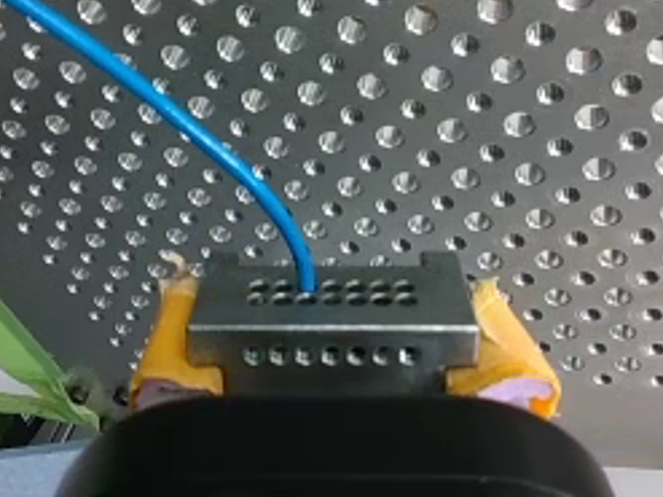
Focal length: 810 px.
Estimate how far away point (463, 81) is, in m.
0.235
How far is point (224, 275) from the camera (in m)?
0.123
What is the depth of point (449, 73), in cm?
23.6
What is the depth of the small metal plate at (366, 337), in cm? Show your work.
Actual size ≈ 3.9 cm
Opposite edges: (191, 323), (473, 323)
Size in pixels = 473 - 191 = 282 px
Distance from the camera = focal length × actual size / size in pixels = 810 × 3.9 / 282 = 11.2 cm
